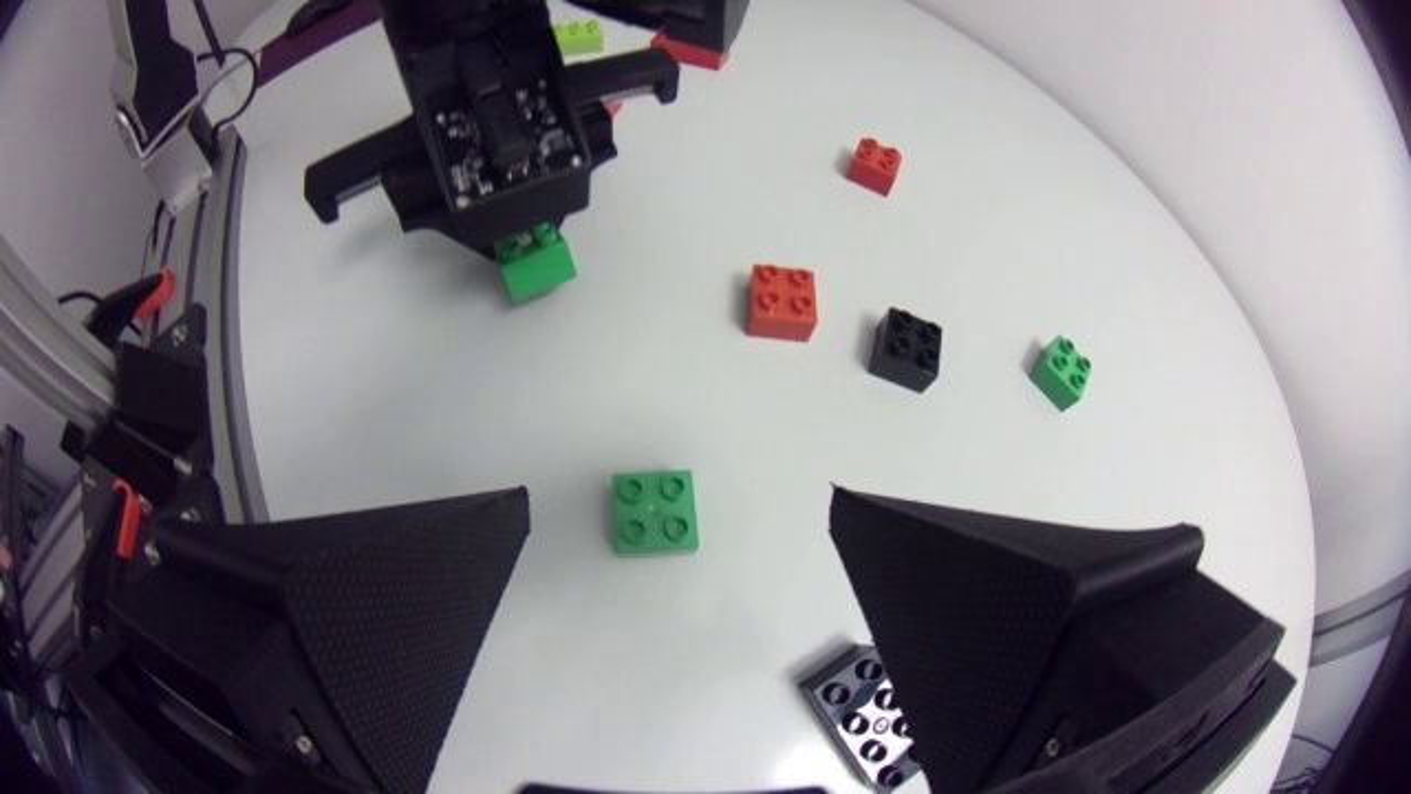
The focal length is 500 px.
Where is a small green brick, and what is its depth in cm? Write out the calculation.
Position in the image: (653, 495)
Endpoints: (652, 472), (656, 551)
Size in the image = √((656 - 652)² + (551 - 472)²) = 79 px
Actual size ≈ 3.1 cm
Depth = focal length × actual size / size in the image = 500 × 3.1 / 79 = 19.6 cm
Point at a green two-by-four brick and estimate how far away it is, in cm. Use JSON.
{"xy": [532, 252], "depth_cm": 20.6}
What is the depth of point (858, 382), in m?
0.238
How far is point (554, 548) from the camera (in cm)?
19.4
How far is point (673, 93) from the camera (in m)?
0.200
